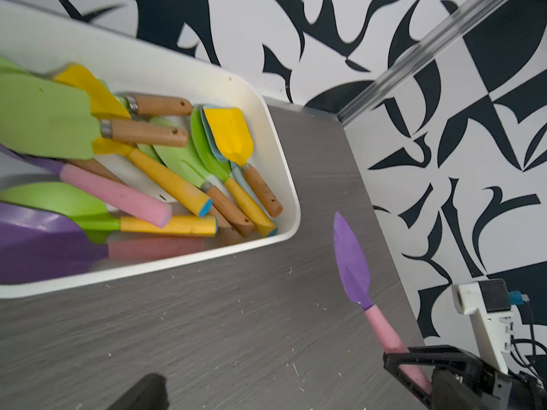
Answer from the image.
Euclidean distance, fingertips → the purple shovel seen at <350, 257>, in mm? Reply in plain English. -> From the end effector fingertips to the purple shovel seen at <350, 257> it is 240 mm.
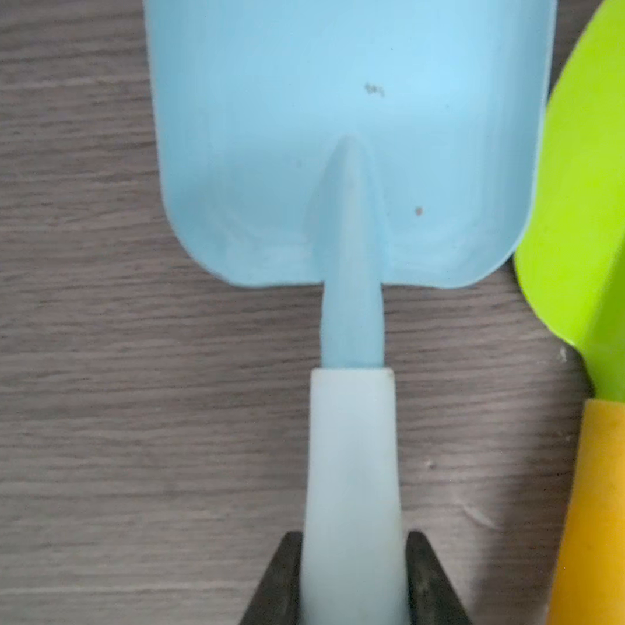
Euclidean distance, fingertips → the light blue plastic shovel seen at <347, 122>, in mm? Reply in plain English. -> From the end effector fingertips to the light blue plastic shovel seen at <347, 122> it is 99 mm.
